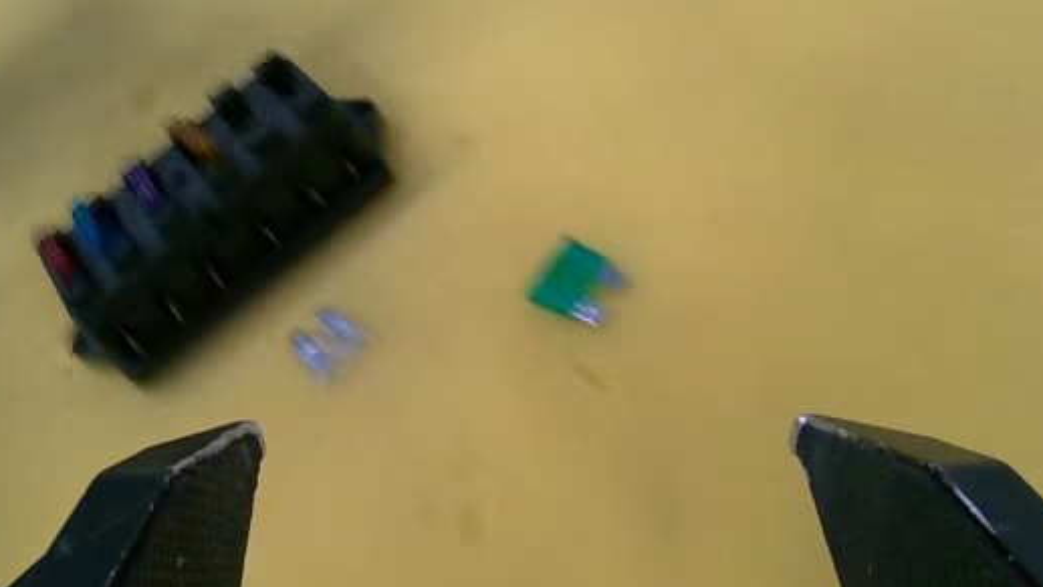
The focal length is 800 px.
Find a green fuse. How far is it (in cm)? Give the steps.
Location: (577, 273)
Opposite edges: (559, 314), (597, 252)
Apparent span = √((597 - 559)² + (314 - 252)²) = 73 px
Real span ≈ 1.7 cm
Distance = focal length × real span / apparent span = 800 × 1.7 / 73 = 18.6 cm
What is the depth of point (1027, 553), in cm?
6.4
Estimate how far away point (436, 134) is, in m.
0.223
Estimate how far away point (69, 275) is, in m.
0.207
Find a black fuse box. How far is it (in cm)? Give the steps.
Location: (251, 182)
Opposite edges: (74, 318), (349, 100)
Apparent span = √((349 - 74)² + (318 - 100)²) = 351 px
Real span ≈ 9.1 cm
Distance = focal length × real span / apparent span = 800 × 9.1 / 351 = 20.7 cm
